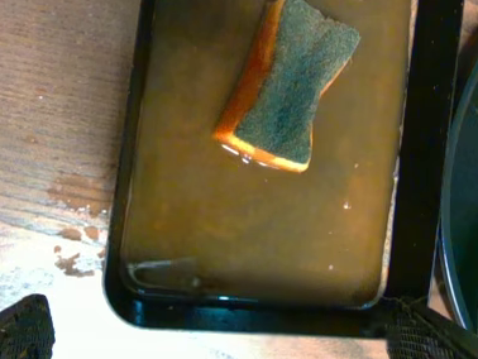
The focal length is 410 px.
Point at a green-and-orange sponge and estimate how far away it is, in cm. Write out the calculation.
Position in the image: (287, 80)
Opposite edges: (255, 160), (319, 11)
Span in the image = sqrt((319 - 255)^2 + (160 - 11)^2) = 162 px
True span: about 9.2 cm
Distance = focal length * true span / span in the image = 410 * 9.2 / 162 = 23.3 cm
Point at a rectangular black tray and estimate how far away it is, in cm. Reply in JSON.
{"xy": [135, 159], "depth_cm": 23.8}
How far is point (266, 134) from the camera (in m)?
0.229
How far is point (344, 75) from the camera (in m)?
0.267
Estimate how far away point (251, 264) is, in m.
0.254
